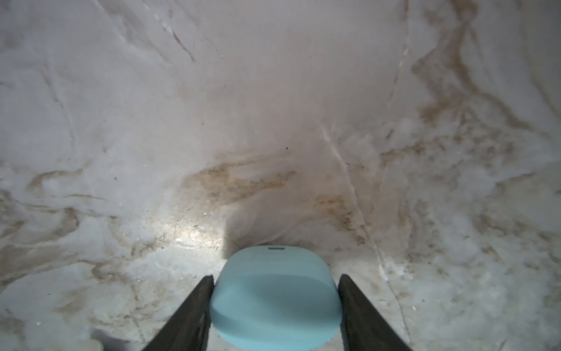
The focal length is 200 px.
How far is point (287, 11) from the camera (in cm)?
7.9
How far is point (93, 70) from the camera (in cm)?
8.6
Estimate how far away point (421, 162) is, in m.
0.09
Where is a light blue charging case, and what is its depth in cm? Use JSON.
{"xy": [275, 302], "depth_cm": 7.9}
